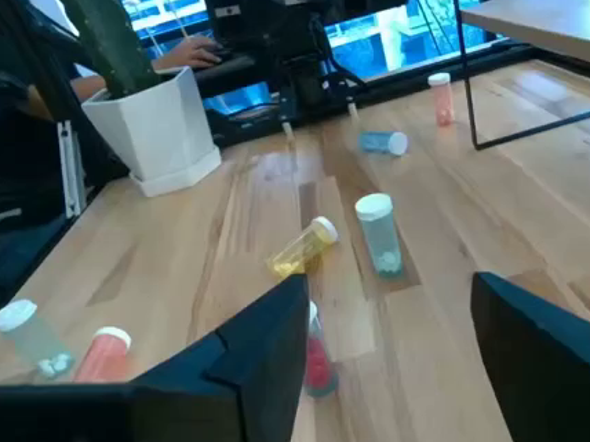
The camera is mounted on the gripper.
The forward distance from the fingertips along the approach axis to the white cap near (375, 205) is 20.6 cm.
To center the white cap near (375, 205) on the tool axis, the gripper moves 0.3 cm to the right and 5.2 cm down.
